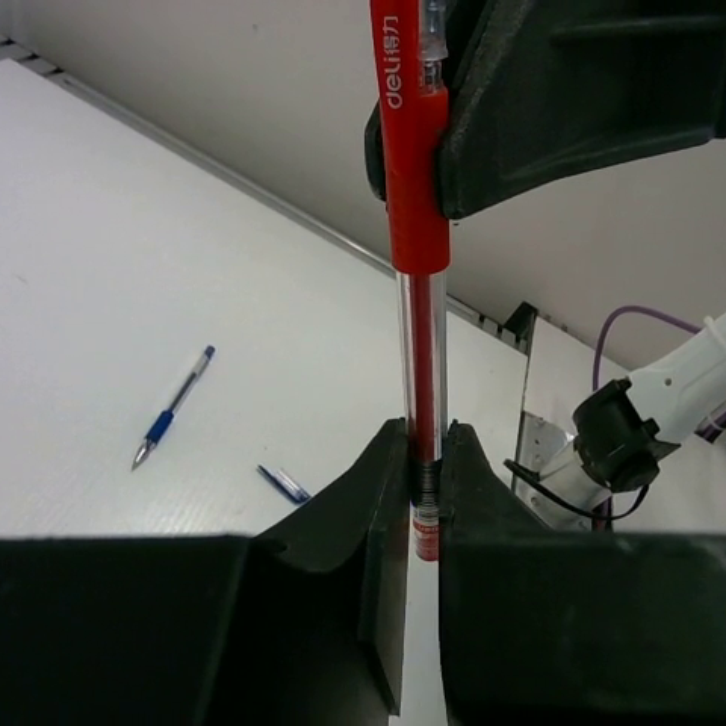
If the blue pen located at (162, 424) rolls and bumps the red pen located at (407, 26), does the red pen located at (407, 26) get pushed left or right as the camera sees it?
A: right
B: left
A
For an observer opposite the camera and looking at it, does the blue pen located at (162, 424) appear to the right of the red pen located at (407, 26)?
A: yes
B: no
A
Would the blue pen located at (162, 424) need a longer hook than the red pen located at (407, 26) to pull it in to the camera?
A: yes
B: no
A
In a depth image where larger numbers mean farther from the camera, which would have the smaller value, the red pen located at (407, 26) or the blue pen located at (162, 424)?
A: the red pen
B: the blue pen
A
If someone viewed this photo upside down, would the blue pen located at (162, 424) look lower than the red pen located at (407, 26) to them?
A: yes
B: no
B
